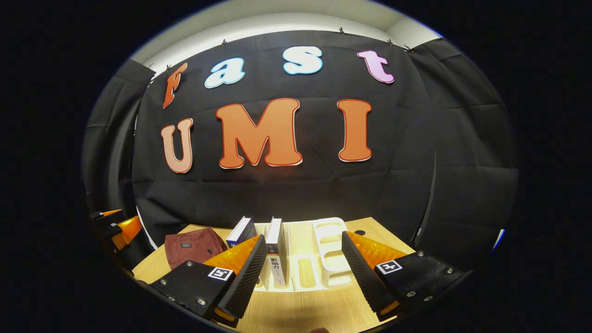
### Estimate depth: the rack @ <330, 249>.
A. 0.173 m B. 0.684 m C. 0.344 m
C

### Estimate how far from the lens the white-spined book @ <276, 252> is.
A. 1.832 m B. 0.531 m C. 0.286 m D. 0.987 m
C

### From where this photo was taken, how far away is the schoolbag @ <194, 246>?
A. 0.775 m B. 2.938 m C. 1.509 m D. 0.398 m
D

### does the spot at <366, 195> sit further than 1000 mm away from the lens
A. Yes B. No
B

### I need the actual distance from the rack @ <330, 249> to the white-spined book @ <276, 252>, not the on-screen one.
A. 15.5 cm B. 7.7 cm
A

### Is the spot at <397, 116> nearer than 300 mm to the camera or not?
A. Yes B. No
B

